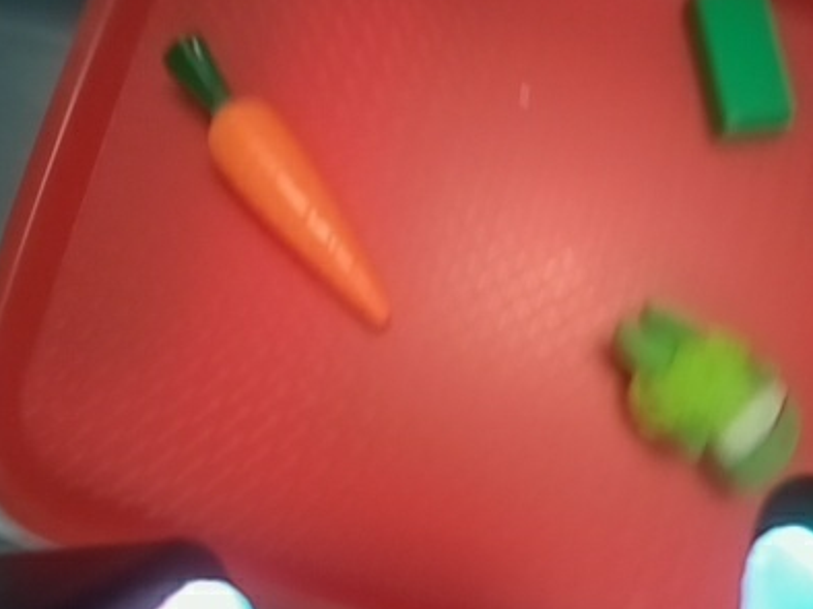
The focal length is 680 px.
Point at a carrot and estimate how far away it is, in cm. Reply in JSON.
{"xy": [258, 155], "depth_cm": 23.7}
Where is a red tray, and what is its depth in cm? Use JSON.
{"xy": [432, 490], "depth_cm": 24.8}
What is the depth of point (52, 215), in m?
0.240
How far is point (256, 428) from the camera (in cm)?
24.7
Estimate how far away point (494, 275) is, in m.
0.256
